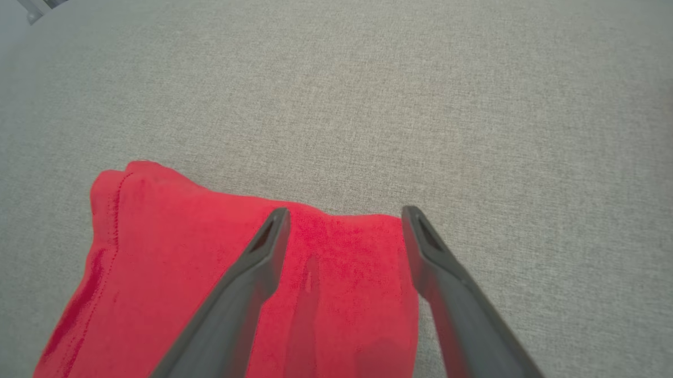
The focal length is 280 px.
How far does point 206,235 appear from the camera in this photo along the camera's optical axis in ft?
0.525

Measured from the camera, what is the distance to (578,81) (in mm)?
219

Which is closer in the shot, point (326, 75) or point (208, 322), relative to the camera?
point (208, 322)

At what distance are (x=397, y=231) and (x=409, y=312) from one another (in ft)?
0.130

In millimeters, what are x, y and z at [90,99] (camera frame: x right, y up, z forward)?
(-249, 91, 274)

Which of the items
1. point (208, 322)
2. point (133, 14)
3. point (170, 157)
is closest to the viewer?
point (208, 322)

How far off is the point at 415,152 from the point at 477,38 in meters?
0.139

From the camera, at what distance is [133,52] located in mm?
298

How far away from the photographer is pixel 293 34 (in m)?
0.277

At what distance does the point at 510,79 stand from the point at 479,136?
0.213ft

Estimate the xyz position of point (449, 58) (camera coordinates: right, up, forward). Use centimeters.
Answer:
(9.7, 11.2, 24.1)

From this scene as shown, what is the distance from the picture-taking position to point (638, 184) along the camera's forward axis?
179 mm

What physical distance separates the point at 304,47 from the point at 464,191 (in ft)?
0.639

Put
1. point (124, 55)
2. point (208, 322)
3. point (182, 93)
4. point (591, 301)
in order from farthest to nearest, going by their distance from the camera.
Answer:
point (124, 55) → point (182, 93) → point (591, 301) → point (208, 322)

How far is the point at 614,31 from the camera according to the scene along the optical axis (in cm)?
24.7

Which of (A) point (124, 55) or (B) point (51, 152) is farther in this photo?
(A) point (124, 55)

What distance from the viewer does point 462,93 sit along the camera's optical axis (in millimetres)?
222

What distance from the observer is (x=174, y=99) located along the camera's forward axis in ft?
0.841

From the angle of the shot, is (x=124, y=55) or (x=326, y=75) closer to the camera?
(x=326, y=75)

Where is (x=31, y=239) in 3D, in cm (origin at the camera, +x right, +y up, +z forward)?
(-25.5, -4.2, 22.0)

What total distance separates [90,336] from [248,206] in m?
0.121

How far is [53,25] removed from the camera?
0.370m

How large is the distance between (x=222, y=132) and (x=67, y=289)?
0.166 meters
